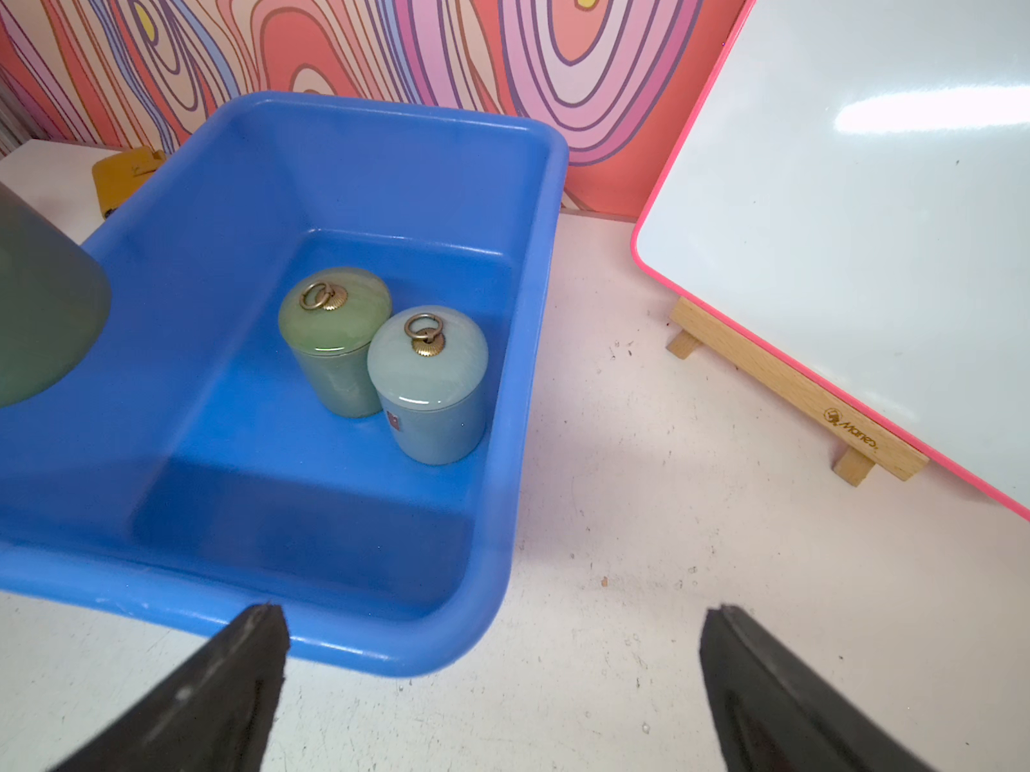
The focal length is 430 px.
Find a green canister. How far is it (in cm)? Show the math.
Position in the image: (333, 321)
Endpoints: (325, 404), (341, 267)
Size in the image = sqrt((341 - 325)^2 + (404 - 267)^2) = 138 px
Real size: about 10.0 cm
Distance from the camera = focal length * real size / size in the image = 430 * 10.0 / 138 = 31.2 cm
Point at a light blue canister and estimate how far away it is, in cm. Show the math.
Position in the image: (426, 374)
Endpoints: (408, 309), (466, 457)
Size in the image = sqrt((466 - 408)^2 + (457 - 309)^2) = 159 px
Real size: about 11.2 cm
Distance from the camera = focal length * real size / size in the image = 430 * 11.2 / 159 = 30.3 cm
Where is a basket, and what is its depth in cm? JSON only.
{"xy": [533, 268], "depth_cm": 28.5}
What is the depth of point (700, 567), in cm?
30.8
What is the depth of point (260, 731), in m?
0.092
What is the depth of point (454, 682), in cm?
26.6
